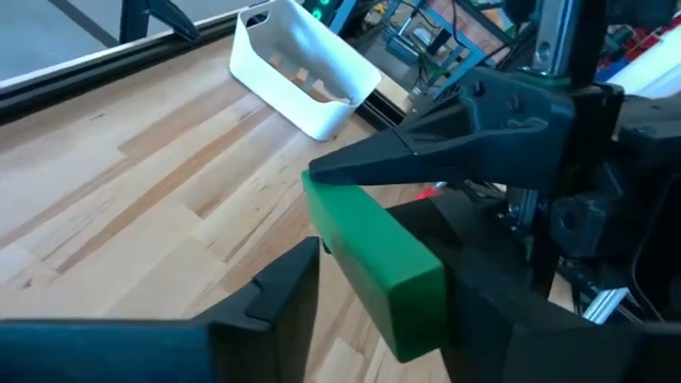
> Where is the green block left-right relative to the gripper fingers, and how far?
0.2cm to the right
